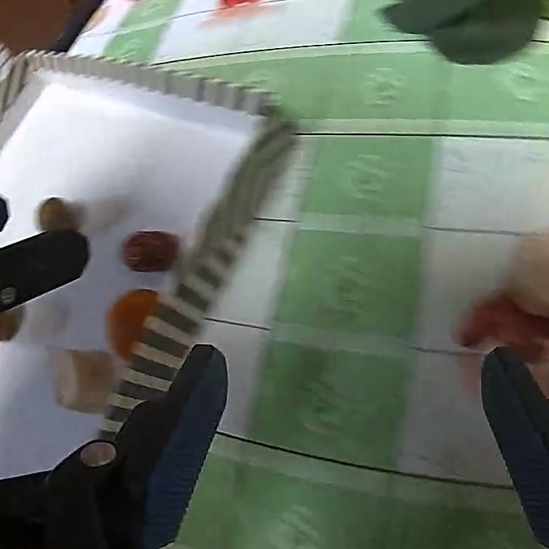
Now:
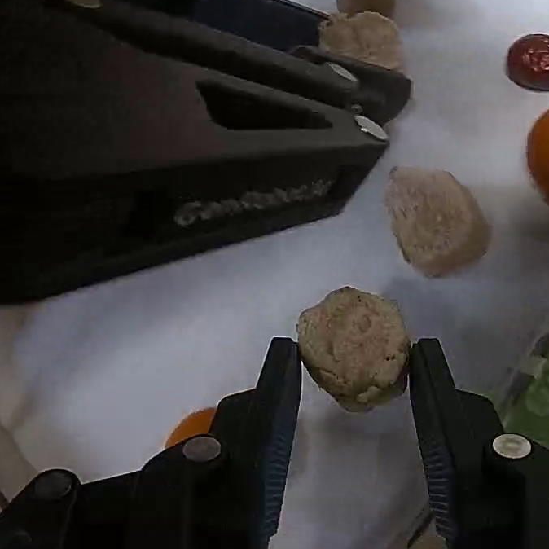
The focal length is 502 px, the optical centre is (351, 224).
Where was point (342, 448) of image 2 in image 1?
hidden
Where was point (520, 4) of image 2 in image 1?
[150, 198]
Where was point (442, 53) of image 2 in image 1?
[98, 251]
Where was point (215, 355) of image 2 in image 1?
out of view
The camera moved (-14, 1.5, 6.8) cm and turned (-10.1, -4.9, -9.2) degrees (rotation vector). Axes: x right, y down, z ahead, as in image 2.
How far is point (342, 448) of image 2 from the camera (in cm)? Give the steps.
Match in image 1: hidden, so can't triangulate
Depth: about 14.2 cm
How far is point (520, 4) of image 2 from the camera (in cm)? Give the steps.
Match in image 1: (150, 198)
Lens distortion: too large to triangulate
Depth: about 17.3 cm
